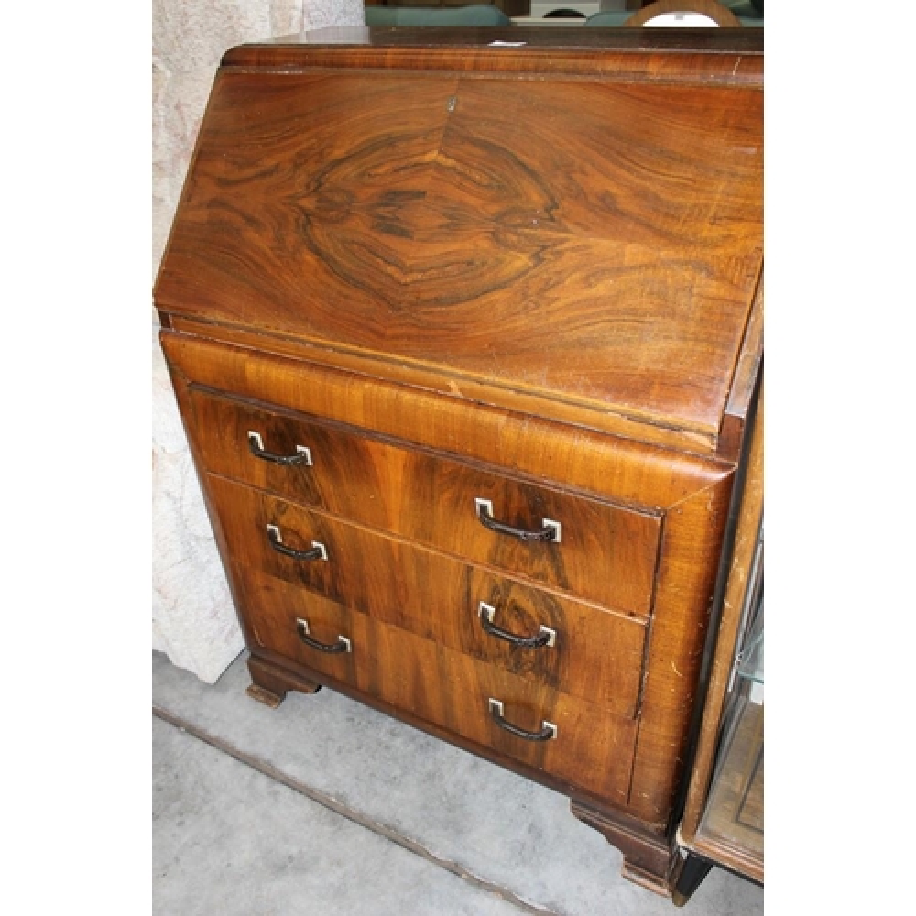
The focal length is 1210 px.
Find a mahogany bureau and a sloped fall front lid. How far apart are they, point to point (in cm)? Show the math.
Mahogany bureau: at (477, 387), depth ≈ 136.5 cm
Sloped fall front lid: at (491, 215), depth ≈ 139.2 cm
Offset in the image plane ≈ 20.0 cm
Depth offset = 139.2 - 136.5 = 2.7 cm
Total distance = sqrt(offset in the image plane^2 + depth offset^2) = sqrt(20.0^2 + 2.7^2) = 20.2 cm
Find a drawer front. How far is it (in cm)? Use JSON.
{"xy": [436, 501], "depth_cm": 148.0}
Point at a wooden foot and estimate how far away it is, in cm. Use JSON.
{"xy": [636, 850], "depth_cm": 164.4}
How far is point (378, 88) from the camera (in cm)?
148.2
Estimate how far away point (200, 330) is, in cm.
156.8
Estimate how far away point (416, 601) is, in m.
1.603
